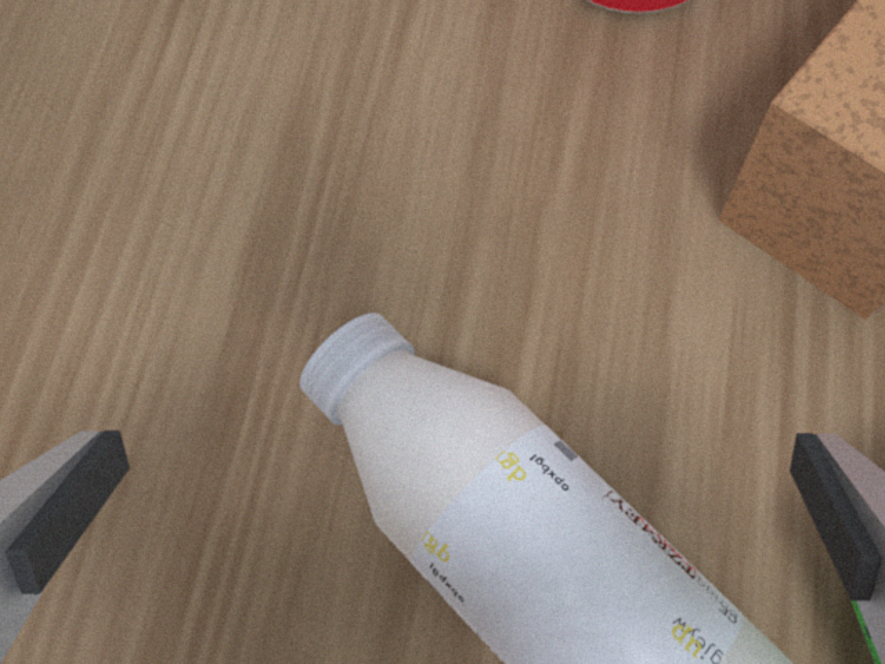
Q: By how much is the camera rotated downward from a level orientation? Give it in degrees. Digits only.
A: 70
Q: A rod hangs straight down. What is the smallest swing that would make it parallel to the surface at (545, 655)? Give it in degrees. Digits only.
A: 50
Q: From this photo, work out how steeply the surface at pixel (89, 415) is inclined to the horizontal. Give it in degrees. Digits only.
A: 0
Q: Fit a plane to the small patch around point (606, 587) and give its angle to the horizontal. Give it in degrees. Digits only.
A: 9
